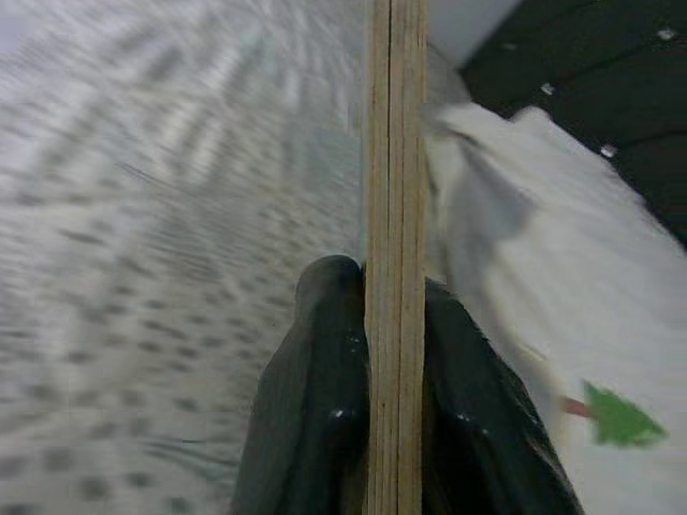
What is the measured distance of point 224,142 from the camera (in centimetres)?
35.2

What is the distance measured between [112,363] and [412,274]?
180 millimetres

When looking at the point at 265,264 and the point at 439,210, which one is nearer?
the point at 265,264

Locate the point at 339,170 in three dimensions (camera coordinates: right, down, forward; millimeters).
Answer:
(-8, -91, 462)

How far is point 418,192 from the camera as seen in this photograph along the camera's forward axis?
68mm

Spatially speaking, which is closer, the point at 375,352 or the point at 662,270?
the point at 375,352

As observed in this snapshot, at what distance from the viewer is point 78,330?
19.4 cm

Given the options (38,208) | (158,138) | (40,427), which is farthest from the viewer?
(158,138)

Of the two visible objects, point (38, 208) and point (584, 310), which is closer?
point (38, 208)

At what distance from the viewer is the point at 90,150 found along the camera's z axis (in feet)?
0.847

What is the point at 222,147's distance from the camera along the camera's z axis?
0.346 m

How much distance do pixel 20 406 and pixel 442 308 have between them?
0.173 m

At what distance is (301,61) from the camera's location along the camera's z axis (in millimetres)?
568

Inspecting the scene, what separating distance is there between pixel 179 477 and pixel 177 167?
0.197 meters

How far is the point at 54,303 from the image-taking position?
0.195m

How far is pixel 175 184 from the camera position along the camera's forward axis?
28.7cm

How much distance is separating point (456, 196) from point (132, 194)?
36.7cm

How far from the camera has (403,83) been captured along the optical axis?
0.235 ft

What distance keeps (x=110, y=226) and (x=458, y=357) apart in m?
0.226

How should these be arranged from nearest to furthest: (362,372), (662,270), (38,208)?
(362,372) → (38,208) → (662,270)

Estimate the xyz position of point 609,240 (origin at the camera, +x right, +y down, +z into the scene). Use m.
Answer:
(0.240, -0.014, 0.398)

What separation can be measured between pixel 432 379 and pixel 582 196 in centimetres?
45.5

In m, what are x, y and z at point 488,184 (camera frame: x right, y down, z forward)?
(0.157, -0.080, 0.484)
